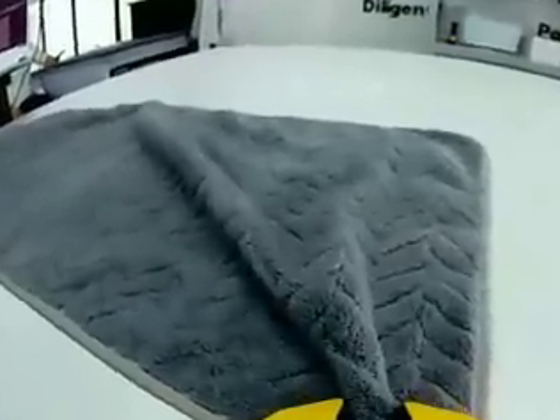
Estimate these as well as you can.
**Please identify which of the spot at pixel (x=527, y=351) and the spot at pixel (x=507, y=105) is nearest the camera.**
the spot at pixel (x=527, y=351)

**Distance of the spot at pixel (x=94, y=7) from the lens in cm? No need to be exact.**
around 411 centimeters

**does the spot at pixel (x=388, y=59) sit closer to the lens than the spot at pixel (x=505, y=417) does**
no

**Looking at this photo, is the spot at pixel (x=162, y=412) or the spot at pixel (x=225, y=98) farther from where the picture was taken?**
the spot at pixel (x=225, y=98)

